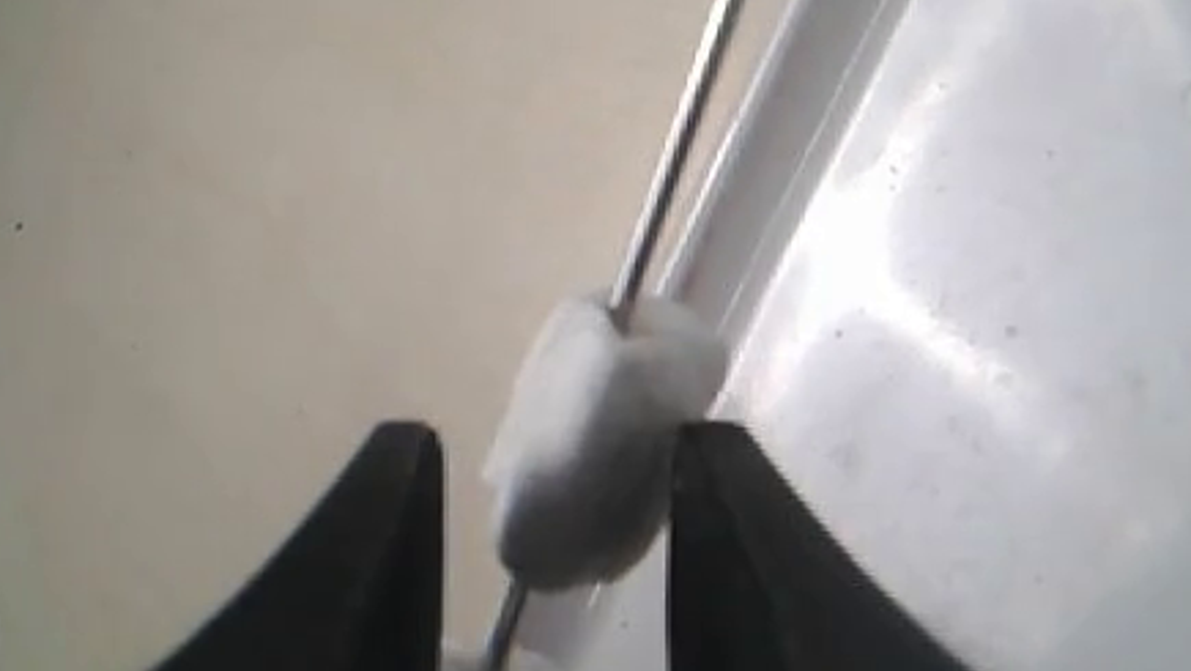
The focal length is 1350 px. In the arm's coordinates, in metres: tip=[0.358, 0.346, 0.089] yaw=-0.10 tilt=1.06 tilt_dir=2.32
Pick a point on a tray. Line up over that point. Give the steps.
Tray: at (1066, 250)
Where the gripper would land: (560, 517)
Offset right in the picture ≈ -0.011 m, after correcting for the viewing angle (in raw pixels, the point is right of the landing spot)
Offset up in the picture ≈ 0.039 m
Picture right, in the arm's axes = (cos(yaw), sin(yaw)) = (cos(-0.10), sin(-0.10)) = (0.995, -0.100)
Picture up, in the arm's axes = (-sin(yaw), cos(yaw)) = (0.100, 0.995)
Move = offset right × picture right + offset up × picture up = -0.011 × (0.995, -0.100) + 0.039 × (0.100, 0.995) = (-0.007, 0.040) m
Target = tip + move = (0.358, 0.346) + (-0.007, 0.040) = (0.351, 0.386) m
Distance to move = √((-0.007)² + 0.040²) = 0.041 m
Lined up before the move (within 0.02 m)? 0.041 ≥ 0.02, so no
